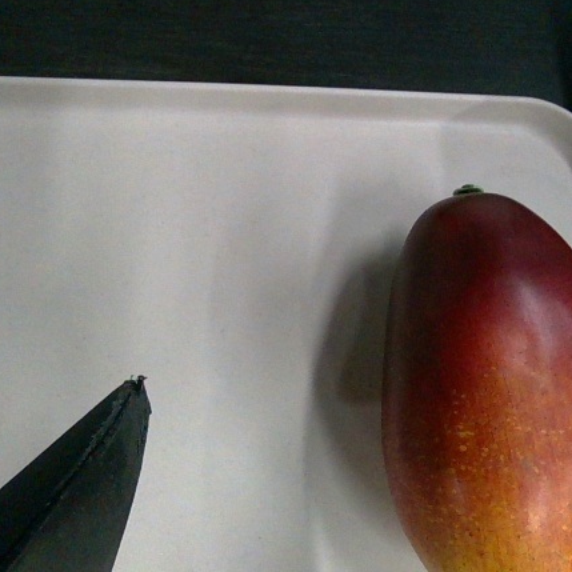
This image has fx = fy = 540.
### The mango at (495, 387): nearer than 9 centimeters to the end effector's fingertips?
yes

